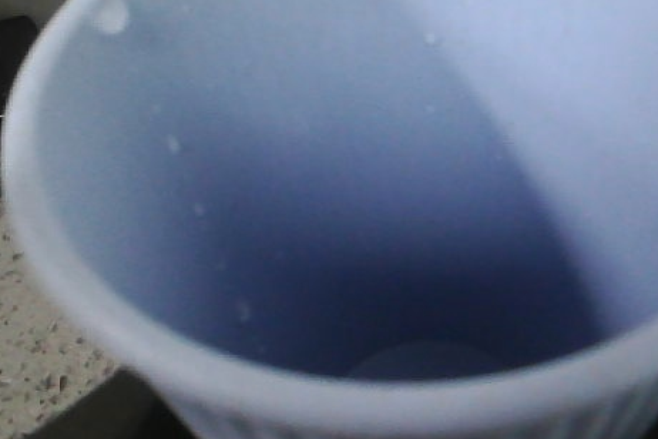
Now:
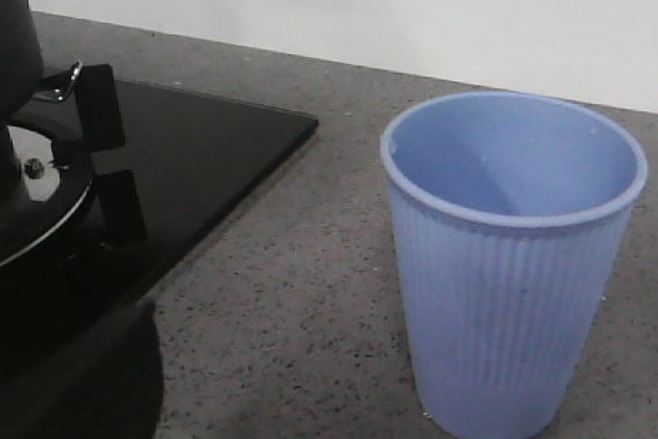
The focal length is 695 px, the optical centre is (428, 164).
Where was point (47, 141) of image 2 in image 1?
out of view
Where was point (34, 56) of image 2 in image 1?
out of view
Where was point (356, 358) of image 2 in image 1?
hidden
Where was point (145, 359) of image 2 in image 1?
on the gripper
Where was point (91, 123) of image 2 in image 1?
out of view
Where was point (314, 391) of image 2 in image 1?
out of view
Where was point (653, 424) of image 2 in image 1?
out of view
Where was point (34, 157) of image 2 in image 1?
out of view
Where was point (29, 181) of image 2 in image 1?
out of view
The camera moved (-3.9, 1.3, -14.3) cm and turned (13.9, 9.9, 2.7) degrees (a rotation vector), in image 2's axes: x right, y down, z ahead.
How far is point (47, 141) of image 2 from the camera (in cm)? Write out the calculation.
Same point in image 1: out of view, so can't triangulate
Estimated depth ≈ 38.9 cm
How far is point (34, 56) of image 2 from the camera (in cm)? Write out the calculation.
Same point in image 1: out of view, so can't triangulate
Estimated depth ≈ 33.6 cm
